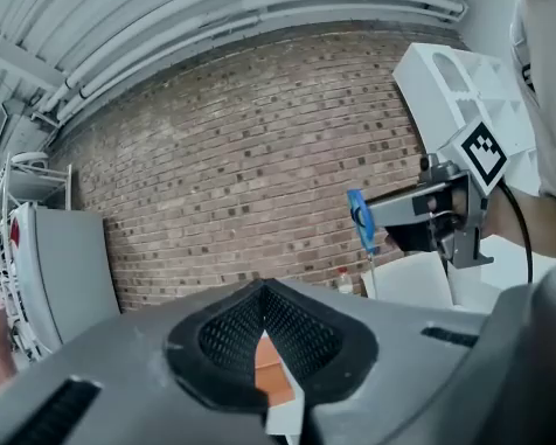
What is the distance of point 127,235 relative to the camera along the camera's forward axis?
3.259 feet

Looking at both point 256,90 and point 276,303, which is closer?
point 276,303

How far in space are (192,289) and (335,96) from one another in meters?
1.430

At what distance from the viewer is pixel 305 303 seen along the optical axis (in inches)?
3.35

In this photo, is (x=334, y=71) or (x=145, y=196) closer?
(x=334, y=71)

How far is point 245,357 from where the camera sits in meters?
0.089

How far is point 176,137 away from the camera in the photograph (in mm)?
922

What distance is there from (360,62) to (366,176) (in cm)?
78.3

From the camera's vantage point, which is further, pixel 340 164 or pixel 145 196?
pixel 145 196

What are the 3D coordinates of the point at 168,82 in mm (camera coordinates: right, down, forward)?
(-801, -1022, 901)

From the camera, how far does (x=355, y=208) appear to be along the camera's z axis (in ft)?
0.681

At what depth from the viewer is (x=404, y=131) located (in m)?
0.839

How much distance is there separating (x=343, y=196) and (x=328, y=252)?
0.299 meters

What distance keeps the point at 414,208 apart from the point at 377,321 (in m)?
0.155

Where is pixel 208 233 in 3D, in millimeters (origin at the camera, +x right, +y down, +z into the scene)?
(-388, 66, 948)

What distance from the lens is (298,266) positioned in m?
0.928

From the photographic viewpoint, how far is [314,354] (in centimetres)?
7.4

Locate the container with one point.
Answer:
[269, 366]
